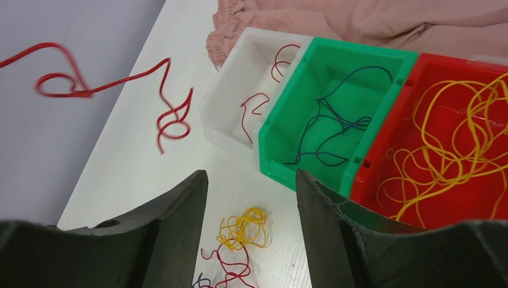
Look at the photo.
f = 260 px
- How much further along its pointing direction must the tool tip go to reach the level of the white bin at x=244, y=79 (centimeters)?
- 26.6 cm
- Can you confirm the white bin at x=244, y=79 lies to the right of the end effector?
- No
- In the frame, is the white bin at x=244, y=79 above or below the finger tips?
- Above
